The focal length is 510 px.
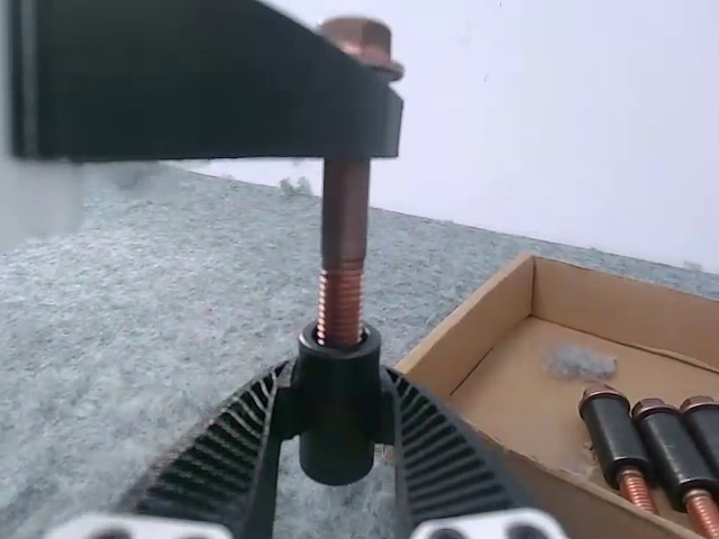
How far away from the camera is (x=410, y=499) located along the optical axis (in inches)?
3.15

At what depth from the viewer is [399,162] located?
47.7cm

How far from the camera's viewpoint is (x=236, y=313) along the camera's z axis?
1.021ft

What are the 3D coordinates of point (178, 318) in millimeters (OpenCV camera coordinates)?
(-115, 29, 304)

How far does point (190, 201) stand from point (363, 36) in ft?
1.507

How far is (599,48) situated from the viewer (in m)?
0.366

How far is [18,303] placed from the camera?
317 mm

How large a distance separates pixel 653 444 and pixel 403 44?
0.359 m

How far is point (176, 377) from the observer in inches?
9.89

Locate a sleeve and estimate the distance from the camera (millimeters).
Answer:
(335, 438), 109 millimeters

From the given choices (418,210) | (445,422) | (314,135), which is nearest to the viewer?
(314,135)

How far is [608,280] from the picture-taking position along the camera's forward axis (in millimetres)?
277

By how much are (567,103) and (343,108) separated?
1.202ft

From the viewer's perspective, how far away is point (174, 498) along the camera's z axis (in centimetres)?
7.7

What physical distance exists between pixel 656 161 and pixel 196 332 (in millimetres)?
343

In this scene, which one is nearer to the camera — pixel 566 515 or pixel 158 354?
pixel 566 515

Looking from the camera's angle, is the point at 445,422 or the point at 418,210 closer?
the point at 445,422

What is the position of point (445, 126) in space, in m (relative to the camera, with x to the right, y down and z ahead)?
(0.065, -0.126, 0.443)
